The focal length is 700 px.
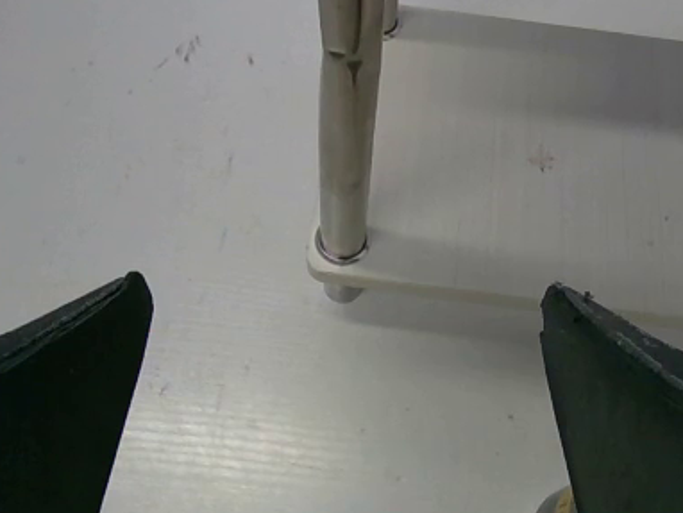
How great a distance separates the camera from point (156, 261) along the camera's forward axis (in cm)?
45.5

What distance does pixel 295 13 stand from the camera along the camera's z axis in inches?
21.08

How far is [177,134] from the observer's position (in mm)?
492

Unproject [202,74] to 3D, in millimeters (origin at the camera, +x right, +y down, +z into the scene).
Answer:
(-102, -135, 513)

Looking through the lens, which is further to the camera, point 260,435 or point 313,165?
point 313,165

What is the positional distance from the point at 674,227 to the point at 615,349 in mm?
329

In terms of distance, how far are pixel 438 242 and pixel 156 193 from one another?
0.657 feet

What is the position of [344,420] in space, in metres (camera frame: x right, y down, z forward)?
(0.002, 0.096, 0.415)

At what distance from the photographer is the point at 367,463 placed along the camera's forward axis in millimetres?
406

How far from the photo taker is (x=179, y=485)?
402 millimetres

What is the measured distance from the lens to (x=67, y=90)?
507 millimetres

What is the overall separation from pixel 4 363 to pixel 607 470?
8.9 cm

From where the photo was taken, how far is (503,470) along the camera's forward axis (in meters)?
0.404

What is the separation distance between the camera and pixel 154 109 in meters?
0.500

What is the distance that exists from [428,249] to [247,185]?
14.9 cm

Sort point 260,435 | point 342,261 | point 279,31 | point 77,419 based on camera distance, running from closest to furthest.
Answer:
1. point 77,419
2. point 342,261
3. point 260,435
4. point 279,31

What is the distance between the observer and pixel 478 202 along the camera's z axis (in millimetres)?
400

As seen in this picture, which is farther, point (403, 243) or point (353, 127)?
point (403, 243)

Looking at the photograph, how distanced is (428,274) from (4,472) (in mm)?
300

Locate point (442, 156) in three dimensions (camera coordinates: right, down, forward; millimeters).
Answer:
(60, -60, 411)

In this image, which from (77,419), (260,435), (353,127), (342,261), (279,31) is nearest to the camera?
(77,419)

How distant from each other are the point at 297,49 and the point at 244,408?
267 millimetres
